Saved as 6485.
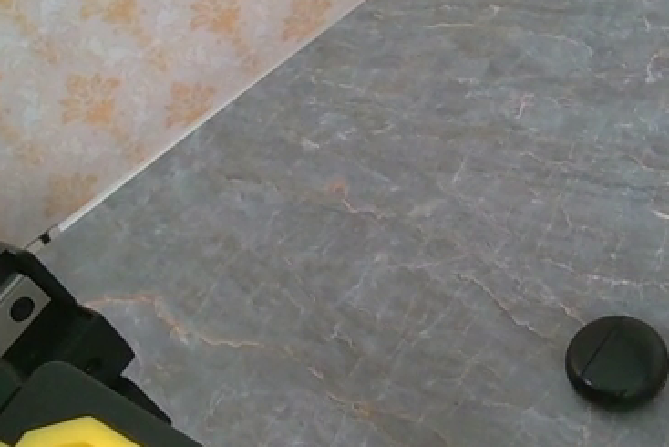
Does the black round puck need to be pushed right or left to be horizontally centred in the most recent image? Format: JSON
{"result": "left"}
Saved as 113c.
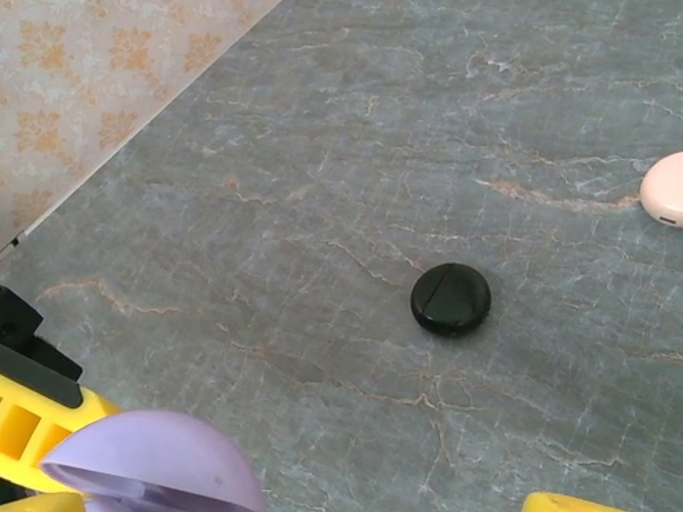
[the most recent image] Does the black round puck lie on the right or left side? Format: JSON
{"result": "right"}
